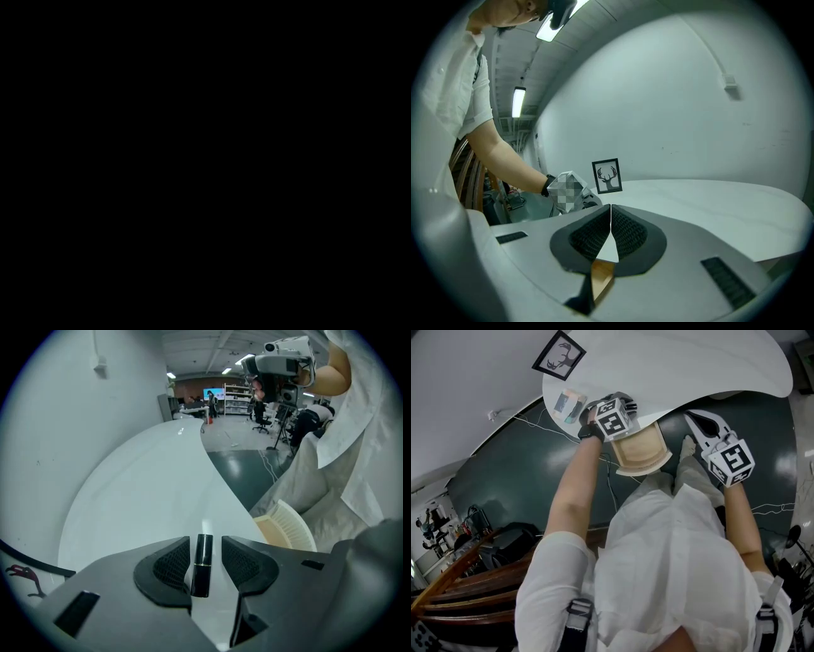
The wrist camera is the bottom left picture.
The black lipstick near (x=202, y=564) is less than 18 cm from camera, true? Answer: Yes
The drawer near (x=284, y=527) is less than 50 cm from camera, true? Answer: Yes
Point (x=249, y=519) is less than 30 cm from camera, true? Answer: Yes
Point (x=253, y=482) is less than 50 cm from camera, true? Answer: No
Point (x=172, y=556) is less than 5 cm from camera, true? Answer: No
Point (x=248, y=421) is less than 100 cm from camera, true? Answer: No
